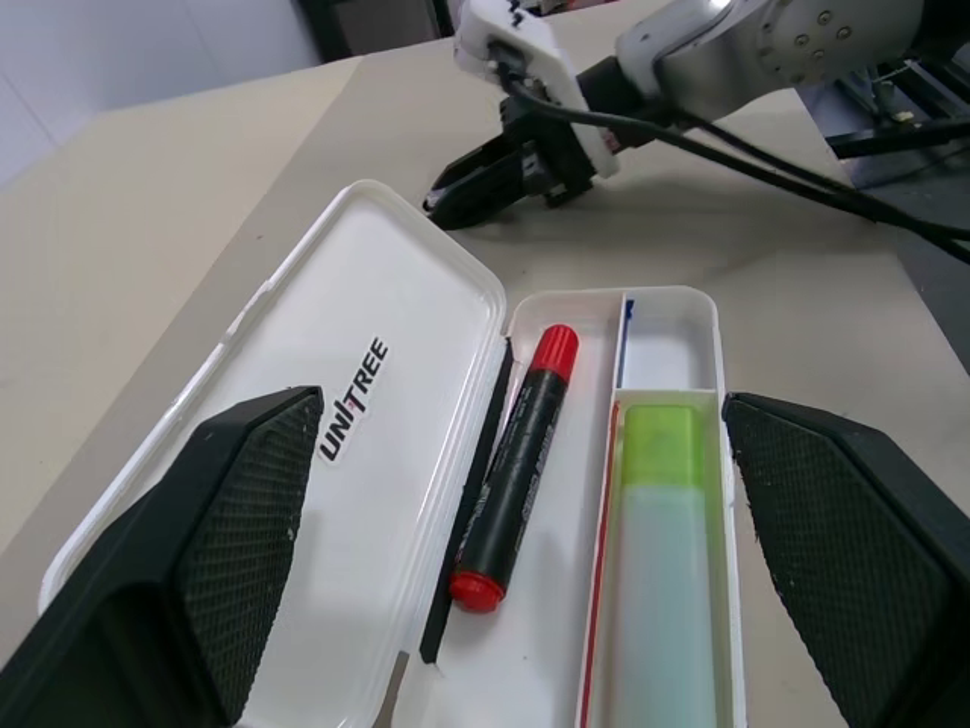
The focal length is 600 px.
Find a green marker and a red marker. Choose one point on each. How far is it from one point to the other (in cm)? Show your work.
Green marker: pixel (661, 628), depth ≈ 16.9 cm
Red marker: pixel (496, 527), depth ≈ 20.1 cm
Gap in the image plane ≈ 5.1 cm
Depth gap = 20.1 - 16.9 = 3.2 cm
Distance = sqrt(gap in the image plane^2 + depth gap^2) = sqrt(5.1^2 + 3.2^2) = 6.0 cm
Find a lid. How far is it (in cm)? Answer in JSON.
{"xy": [379, 314], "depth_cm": 23.3}
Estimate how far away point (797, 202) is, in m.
0.30
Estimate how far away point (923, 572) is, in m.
0.06
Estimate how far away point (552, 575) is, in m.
0.19
